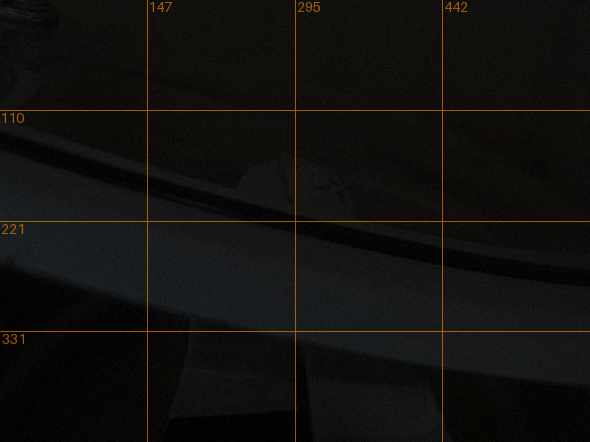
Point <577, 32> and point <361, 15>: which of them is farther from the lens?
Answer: That would be point <361, 15>.
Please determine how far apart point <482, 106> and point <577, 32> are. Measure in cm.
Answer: Best guess: 7.3 cm.
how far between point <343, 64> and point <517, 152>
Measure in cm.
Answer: Straight line: 13.9 cm.
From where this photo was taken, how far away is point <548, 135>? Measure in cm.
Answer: About 36.6 cm from the camera.
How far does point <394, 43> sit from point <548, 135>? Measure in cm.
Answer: Around 11.5 cm, point to point.
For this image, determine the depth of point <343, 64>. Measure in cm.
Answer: The depth is 43.6 cm.
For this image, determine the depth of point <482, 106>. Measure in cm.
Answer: Estimated at 38.4 cm.
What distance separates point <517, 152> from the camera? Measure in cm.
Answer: 38.5 cm, roughly.
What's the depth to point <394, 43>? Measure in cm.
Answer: The depth is 39.9 cm.
